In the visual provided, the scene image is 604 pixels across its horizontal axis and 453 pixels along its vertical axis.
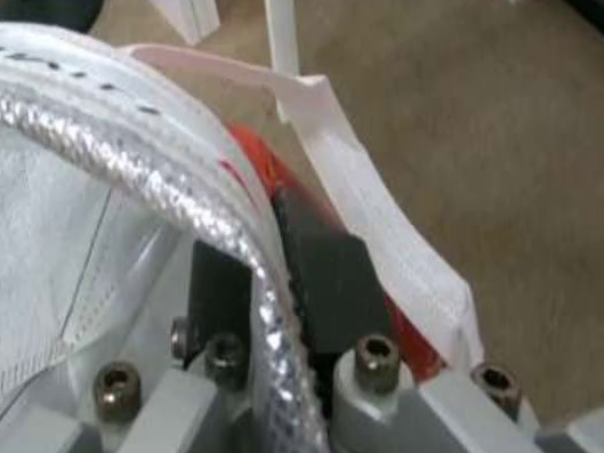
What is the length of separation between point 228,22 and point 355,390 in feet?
4.370

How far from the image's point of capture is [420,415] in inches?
3.42

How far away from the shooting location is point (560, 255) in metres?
0.902

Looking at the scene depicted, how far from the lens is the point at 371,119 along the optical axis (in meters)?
1.106

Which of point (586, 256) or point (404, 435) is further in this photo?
point (586, 256)

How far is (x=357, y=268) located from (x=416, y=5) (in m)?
1.211

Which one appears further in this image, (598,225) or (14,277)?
(598,225)

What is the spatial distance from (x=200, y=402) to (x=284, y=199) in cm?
5.7

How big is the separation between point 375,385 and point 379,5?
4.089 feet

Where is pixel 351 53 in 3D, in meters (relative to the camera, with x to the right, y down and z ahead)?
(0.100, -0.279, 1.209)

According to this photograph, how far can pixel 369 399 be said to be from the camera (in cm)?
9.4

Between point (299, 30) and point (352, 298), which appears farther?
point (299, 30)

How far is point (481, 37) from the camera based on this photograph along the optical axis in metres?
1.162

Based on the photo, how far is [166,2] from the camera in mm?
1340

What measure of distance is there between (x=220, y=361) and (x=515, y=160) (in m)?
0.983

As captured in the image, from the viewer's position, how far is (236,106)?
111.4 centimetres

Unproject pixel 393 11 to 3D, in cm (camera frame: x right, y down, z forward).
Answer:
(19.6, -35.5, 125.1)

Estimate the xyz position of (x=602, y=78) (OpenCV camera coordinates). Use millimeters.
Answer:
(526, -199, 1060)

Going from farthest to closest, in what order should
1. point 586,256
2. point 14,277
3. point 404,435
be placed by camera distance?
point 586,256 → point 14,277 → point 404,435

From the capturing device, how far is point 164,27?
1.359 metres

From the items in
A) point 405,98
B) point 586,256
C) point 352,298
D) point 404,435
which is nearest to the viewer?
point 404,435

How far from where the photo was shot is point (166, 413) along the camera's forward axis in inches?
3.13
